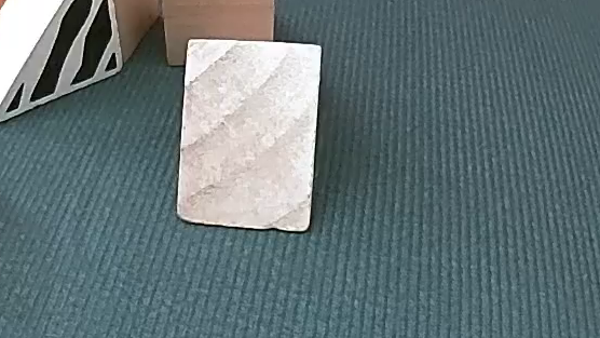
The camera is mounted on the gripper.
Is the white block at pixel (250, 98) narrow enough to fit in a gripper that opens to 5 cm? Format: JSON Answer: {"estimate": true}
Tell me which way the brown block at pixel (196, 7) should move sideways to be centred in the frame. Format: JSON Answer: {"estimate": "right"}
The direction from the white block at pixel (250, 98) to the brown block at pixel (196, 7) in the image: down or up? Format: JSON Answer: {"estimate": "up"}
